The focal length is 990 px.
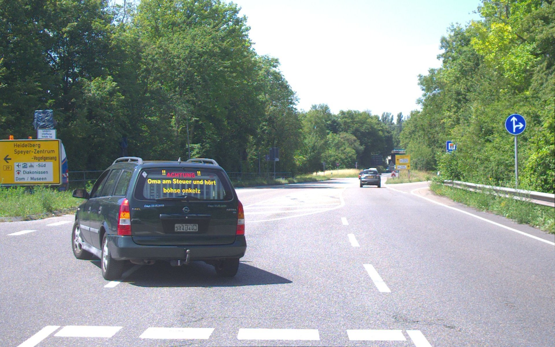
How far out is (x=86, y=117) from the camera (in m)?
56.1

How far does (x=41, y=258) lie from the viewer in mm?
14697

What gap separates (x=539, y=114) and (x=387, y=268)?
22.0 metres

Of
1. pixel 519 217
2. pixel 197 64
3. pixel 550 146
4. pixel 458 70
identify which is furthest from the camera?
pixel 197 64

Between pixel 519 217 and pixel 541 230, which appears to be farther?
pixel 519 217

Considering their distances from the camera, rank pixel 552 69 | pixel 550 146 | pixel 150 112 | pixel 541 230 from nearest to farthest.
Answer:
pixel 541 230
pixel 550 146
pixel 552 69
pixel 150 112

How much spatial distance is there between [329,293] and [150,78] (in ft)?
198

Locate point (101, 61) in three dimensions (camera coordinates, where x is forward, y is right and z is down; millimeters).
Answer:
(62062, -10919, -6730)

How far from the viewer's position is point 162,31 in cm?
7593

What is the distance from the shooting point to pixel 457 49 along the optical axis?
67.9 meters

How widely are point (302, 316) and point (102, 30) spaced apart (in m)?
54.5

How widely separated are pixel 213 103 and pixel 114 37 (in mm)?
13068

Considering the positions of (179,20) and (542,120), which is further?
(179,20)

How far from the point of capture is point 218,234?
37.5ft

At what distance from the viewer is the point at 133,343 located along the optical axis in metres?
8.13

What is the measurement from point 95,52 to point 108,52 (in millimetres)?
876

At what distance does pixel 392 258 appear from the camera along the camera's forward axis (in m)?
15.1

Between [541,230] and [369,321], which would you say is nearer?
[369,321]

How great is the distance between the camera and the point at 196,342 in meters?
8.17

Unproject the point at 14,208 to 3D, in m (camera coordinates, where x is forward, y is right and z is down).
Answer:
(24.87, -6.55, 0.95)

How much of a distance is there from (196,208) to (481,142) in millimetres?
34901

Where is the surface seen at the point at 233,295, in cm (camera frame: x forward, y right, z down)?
(1092, -47, 137)

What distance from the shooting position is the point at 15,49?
169ft
